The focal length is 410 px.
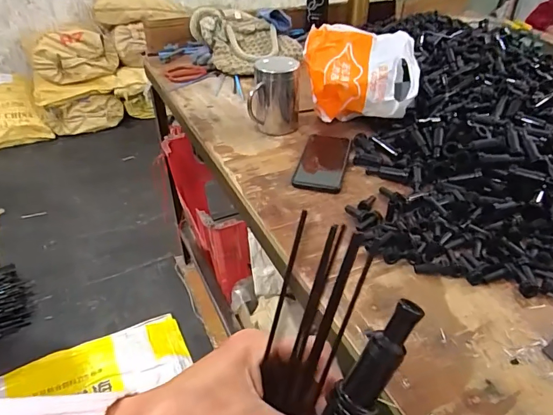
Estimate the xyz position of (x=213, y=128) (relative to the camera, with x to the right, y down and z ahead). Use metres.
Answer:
(-0.116, -0.145, 0.756)

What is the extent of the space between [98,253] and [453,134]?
1308 millimetres

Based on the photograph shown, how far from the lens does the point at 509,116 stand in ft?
2.193

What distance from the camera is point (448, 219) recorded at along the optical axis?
539 mm

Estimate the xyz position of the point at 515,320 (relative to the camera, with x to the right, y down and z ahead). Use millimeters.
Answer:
(248, 117, 428)

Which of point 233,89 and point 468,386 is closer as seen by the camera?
point 468,386

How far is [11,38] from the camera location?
217.0 cm

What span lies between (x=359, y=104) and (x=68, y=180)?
1681 millimetres

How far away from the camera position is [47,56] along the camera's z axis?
6.329 ft

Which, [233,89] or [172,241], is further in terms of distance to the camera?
[172,241]

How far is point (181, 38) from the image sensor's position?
3.567 feet

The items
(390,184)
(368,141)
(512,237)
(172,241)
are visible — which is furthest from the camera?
(172,241)

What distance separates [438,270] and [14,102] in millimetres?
2304

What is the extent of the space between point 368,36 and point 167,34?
593mm

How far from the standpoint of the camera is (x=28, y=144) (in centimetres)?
203.9

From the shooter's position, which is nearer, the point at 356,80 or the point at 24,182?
the point at 356,80

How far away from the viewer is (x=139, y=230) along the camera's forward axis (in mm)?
1649

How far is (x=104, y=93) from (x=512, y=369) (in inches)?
85.50

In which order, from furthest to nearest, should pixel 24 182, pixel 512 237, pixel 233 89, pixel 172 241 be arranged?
pixel 24 182, pixel 172 241, pixel 233 89, pixel 512 237

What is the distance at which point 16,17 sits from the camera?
7.295ft

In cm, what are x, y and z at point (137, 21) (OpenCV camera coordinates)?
(-68.4, -92.0, 203.4)

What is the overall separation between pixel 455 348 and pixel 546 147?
371mm

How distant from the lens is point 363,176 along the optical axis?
640 millimetres
